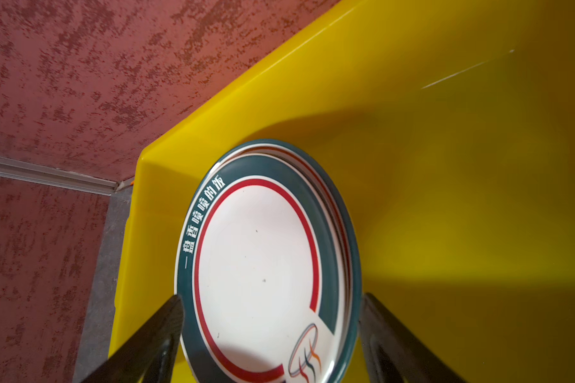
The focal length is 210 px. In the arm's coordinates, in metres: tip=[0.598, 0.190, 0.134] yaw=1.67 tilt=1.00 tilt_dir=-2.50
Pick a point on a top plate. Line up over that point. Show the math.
Top plate: at (256, 271)
Going straight down, the gripper lands at: (319, 300)
Error right in the picture ≈ -0.058 m
Error up in the picture ≈ 0.015 m
Picture right, in the arm's axes = (cos(yaw), sin(yaw)) = (cos(1.67), sin(1.67)) = (-0.099, 0.995)
Picture up, in the arm's axes = (-sin(yaw), cos(yaw)) = (-0.995, -0.099)
Move = error right · picture right + error up · picture up = -0.058 · (-0.099, 0.995) + 0.015 · (-0.995, -0.099) = (-0.009, -0.059) m
Goal = tip + move = (0.598, 0.190) + (-0.009, -0.059) = (0.589, 0.131) m
Distance to move = √((-0.009)² + (-0.059)²) = 0.060 m
Lined up before the move (within 0.02 m)? 0.060 ≥ 0.02, so no
